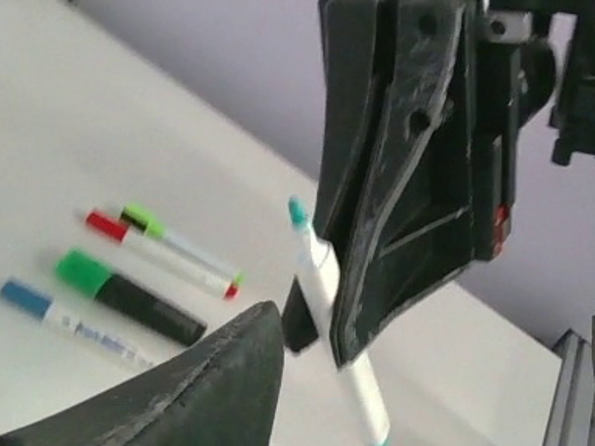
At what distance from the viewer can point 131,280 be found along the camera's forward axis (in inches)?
19.59

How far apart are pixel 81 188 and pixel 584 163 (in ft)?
1.559

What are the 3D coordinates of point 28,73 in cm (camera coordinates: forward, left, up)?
(67.4, 23.7, 13.5)

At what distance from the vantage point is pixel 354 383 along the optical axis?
0.219 meters

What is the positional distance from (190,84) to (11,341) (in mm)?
468

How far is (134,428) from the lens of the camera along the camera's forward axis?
8.7cm

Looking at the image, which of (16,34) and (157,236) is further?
(16,34)

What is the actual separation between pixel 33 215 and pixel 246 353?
443mm

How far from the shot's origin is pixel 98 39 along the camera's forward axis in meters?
0.788

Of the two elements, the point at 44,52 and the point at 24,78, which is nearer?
the point at 24,78

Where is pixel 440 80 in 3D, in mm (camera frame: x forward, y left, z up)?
(217, -47, 47)

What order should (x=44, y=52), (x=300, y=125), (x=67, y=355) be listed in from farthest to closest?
(x=300, y=125)
(x=44, y=52)
(x=67, y=355)

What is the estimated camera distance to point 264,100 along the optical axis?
80.4 cm

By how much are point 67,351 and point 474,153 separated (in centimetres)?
30.9

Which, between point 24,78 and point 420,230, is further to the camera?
point 24,78

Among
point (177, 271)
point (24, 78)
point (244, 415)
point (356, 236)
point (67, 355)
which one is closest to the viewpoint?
point (244, 415)

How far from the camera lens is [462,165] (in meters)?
0.238

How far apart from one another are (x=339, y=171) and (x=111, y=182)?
0.407 m

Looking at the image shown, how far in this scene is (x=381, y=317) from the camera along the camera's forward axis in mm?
224

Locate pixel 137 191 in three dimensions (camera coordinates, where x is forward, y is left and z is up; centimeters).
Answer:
(60.4, 13.0, 2.6)

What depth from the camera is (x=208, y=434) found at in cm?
10.6

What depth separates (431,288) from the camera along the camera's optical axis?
0.790 feet

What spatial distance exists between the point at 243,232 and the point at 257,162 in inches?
5.04
